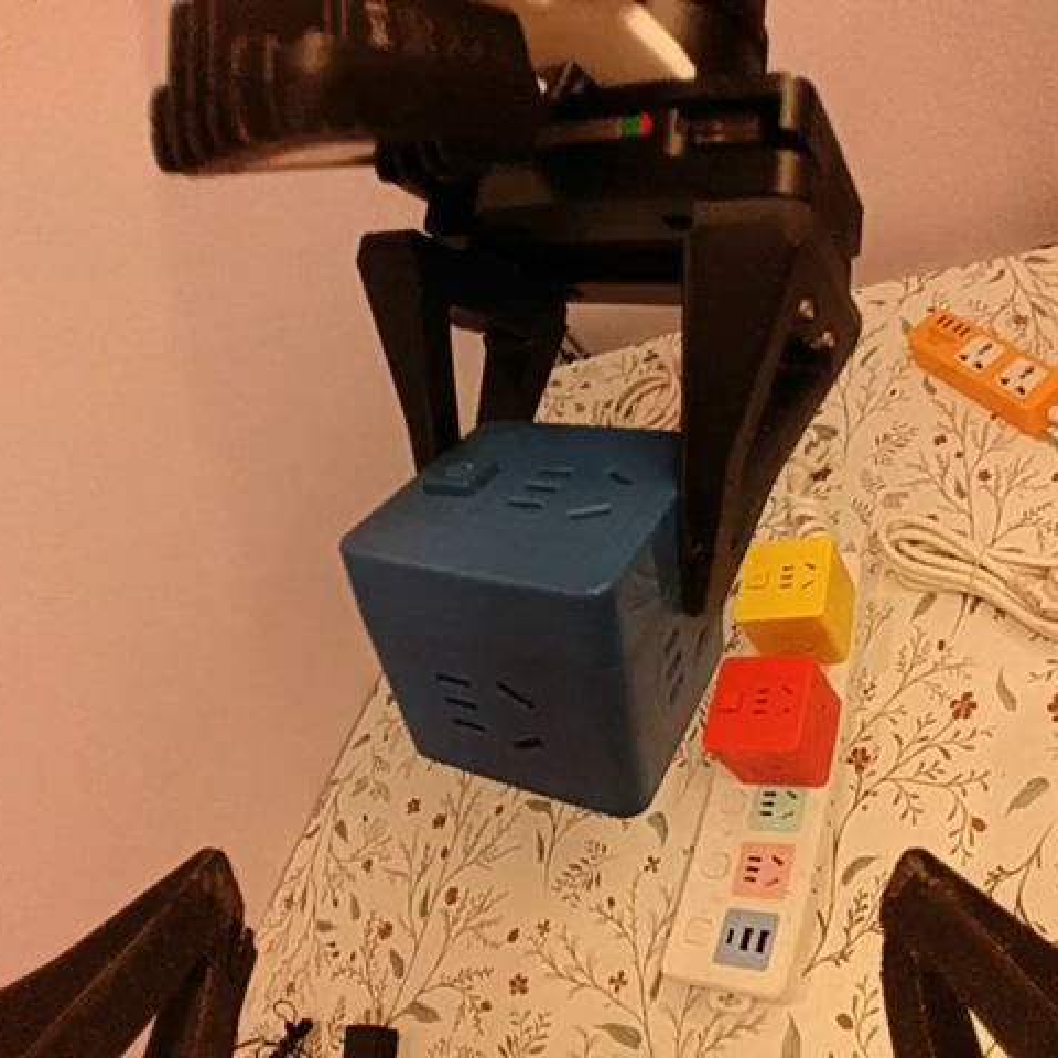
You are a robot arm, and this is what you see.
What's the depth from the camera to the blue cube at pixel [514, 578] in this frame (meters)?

That's 0.124 meters.

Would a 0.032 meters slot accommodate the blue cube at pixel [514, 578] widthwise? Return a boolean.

False

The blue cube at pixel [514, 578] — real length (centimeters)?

I make the blue cube at pixel [514, 578] about 8.8 centimeters.

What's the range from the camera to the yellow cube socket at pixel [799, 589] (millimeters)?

Close to 433 millimeters.

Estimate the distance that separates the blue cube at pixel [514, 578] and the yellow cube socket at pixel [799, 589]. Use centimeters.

Roughly 34.5 centimeters.

